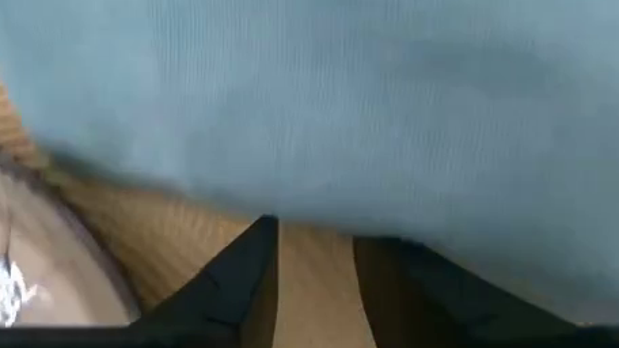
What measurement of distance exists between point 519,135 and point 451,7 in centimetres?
3.2

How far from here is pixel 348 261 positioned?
11.6cm

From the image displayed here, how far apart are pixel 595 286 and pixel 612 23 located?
0.057 metres

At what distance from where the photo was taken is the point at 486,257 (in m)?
0.105

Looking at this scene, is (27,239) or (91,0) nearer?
(91,0)

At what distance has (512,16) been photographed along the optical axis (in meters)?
0.097

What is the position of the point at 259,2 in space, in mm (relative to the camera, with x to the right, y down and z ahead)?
(-12, -41, 102)

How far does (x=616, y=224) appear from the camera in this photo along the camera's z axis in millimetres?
101

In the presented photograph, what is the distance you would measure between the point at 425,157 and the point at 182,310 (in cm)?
6.5

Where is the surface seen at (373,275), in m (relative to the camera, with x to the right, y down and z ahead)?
(0.013, 0.021, 0.092)

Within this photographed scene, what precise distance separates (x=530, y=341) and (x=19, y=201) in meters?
0.152

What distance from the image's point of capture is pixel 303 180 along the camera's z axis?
110mm

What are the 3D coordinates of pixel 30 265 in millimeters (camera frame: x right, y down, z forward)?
(-93, 31, 139)

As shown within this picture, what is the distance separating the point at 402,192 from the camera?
105 millimetres

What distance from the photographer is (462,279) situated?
7.3 centimetres

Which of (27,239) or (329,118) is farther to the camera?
(27,239)

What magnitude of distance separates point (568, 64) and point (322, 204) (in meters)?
0.062

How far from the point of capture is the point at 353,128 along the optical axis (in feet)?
0.343

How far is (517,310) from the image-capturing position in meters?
0.064

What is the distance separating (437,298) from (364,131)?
4.7 centimetres

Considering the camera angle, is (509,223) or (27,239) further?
(27,239)
